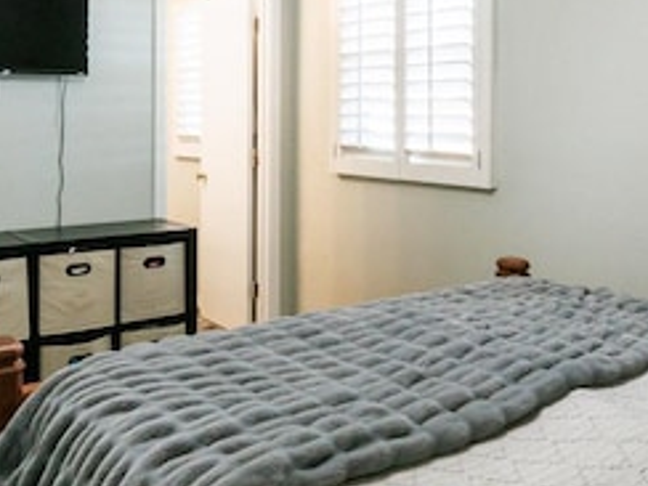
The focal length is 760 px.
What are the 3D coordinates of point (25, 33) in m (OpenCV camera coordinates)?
(-1.35, -0.94, 3.28)

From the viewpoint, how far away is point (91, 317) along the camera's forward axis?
11.0ft

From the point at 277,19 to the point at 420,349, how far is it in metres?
2.82

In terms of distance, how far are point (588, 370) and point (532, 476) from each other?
47 centimetres

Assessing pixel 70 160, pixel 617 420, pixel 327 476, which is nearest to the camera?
pixel 327 476

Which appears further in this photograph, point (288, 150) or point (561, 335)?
point (288, 150)

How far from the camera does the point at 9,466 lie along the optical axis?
1636 mm

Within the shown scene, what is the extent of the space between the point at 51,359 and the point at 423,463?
7.62 ft

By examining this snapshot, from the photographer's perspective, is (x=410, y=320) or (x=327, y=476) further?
(x=410, y=320)

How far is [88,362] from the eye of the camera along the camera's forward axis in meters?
1.71

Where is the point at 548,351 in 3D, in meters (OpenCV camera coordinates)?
(0.51, 0.23, 1.82)

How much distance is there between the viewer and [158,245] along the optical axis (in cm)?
350

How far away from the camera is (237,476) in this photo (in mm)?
1201

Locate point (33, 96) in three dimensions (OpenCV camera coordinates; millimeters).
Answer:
(-1358, -685, 3444)

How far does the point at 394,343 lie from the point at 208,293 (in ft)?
10.5

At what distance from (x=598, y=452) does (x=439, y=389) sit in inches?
12.2

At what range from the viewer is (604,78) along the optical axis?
281 centimetres

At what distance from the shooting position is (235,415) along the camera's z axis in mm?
1416

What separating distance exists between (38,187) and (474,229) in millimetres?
2002

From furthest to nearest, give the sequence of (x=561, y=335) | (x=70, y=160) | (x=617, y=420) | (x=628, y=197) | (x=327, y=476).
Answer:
1. (x=70, y=160)
2. (x=628, y=197)
3. (x=561, y=335)
4. (x=617, y=420)
5. (x=327, y=476)

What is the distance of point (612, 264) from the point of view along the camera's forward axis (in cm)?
290

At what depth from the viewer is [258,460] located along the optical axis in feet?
4.08
